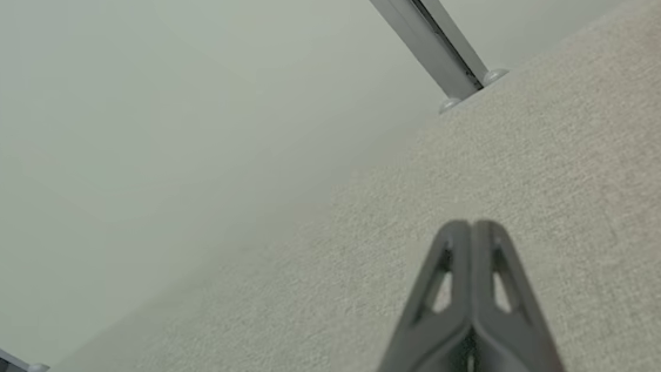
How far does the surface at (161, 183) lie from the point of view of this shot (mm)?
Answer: 924 mm
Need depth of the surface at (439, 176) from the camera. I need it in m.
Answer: 0.36 m
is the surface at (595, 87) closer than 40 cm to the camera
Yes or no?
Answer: Yes
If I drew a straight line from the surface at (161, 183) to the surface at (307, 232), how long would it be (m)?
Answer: 0.52 m
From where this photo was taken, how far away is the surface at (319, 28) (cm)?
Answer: 73 cm
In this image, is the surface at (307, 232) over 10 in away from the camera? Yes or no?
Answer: Yes
